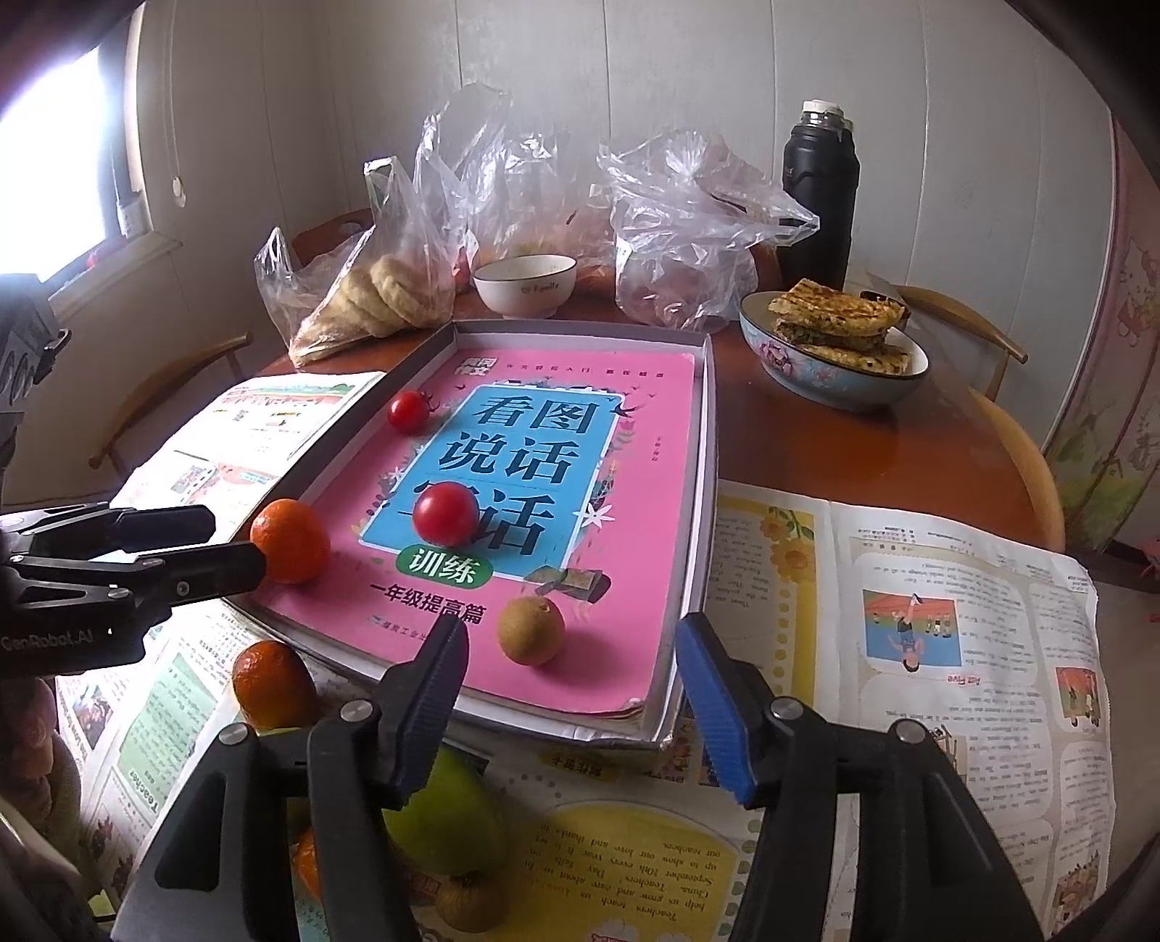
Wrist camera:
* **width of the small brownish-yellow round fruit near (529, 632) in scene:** 2.4 centimeters.
